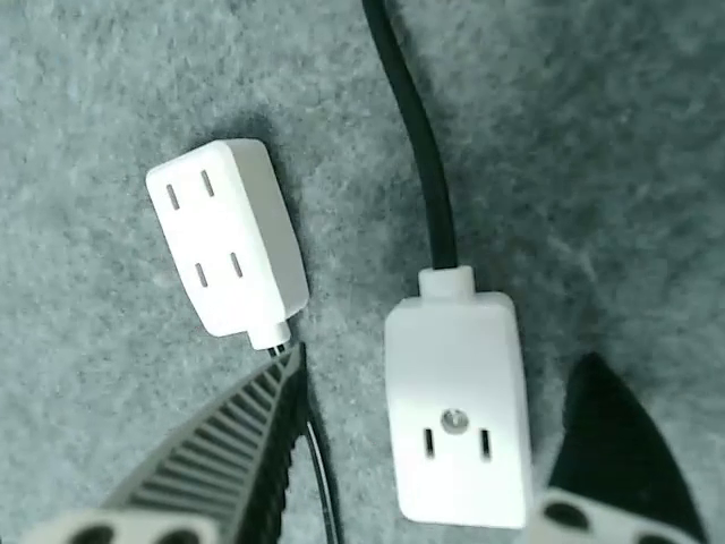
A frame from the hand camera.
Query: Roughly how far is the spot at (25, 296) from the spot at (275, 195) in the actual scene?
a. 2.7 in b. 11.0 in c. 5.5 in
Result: c
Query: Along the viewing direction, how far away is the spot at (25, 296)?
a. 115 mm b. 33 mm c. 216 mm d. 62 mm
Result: c
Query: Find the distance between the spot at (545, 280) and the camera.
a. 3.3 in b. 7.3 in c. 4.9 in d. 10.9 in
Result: c
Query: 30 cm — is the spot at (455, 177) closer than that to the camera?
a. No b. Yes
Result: b
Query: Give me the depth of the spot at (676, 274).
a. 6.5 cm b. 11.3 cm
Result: b
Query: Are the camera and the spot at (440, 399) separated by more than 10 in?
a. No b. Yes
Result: a
